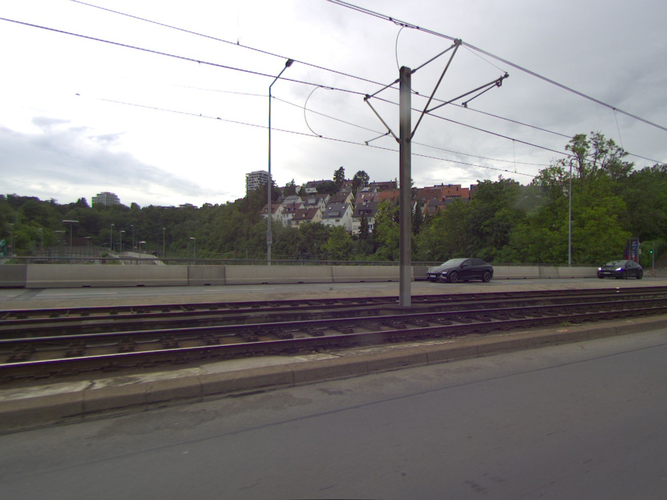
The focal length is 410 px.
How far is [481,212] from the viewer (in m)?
56.6

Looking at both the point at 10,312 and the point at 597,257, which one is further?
the point at 597,257

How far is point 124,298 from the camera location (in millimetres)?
11034

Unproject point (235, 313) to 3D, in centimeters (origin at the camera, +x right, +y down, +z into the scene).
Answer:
(-207, 130, 870)

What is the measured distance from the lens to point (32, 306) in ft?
30.7

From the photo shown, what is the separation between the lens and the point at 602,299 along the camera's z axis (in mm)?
13440

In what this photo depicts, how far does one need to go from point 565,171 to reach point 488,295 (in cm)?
4156

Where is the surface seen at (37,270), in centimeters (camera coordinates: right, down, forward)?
(-1160, 78, 1620)

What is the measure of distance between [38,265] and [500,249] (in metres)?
46.8

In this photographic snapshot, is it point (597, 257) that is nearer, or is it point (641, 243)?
point (597, 257)

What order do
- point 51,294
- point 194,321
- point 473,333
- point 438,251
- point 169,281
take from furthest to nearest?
point 438,251
point 169,281
point 51,294
point 194,321
point 473,333

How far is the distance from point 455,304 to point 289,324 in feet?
18.6

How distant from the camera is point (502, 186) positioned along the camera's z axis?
62.6 m

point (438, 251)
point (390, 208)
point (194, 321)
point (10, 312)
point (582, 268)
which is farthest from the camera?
point (390, 208)

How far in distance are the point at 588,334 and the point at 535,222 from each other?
4892cm

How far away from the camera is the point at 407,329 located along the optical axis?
7778 mm

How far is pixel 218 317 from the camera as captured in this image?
28.1 feet

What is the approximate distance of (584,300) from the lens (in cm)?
1330

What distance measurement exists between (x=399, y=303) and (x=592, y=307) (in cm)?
626

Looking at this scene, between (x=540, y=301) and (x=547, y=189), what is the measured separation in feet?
179

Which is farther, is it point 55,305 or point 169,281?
point 169,281

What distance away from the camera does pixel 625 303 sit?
43.7 ft

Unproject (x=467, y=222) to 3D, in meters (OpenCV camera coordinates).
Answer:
(18.38, -3.64, 56.20)
